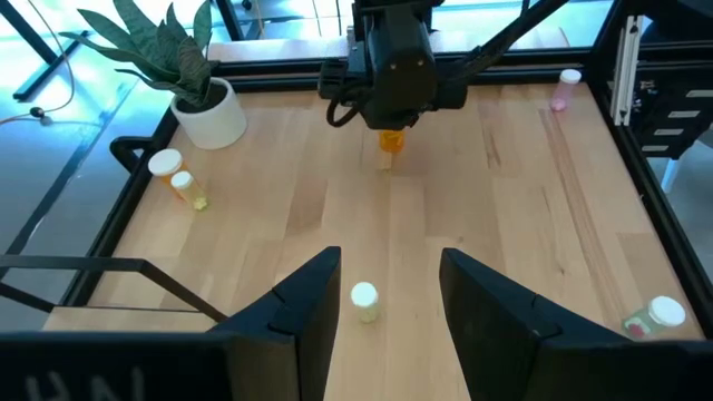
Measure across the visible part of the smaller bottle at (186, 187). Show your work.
True span ≈ 6.4 cm
Edge pixels: (176, 173), (202, 208)
Apparent span = √((202 - 176)² + (208 - 173)²) = 44 px
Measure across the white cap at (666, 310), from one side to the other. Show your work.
True span ≈ 2.6 cm
Edge pixels: (666, 296), (666, 325)
Apparent span = 325 - 296 = 29 px
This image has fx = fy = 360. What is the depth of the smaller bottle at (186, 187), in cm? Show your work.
Distance = focal length · true span / apparent span = 360 · 6.4 / 44 = 52.4 cm
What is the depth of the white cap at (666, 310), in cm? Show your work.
Distance = focal length · true span / apparent span = 360 · 2.6 / 29 = 32.3 cm
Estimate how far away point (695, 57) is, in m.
0.605
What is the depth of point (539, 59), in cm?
63.8
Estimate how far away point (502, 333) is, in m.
0.068
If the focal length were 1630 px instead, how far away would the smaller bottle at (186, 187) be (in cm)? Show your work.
Distance = focal length · true span / apparent span = 1630 · 6.4 / 44 = 237.1 cm
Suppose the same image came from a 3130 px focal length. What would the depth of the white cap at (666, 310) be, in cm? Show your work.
Distance = focal length · true span / apparent span = 3130 · 2.6 / 29 = 280.6 cm
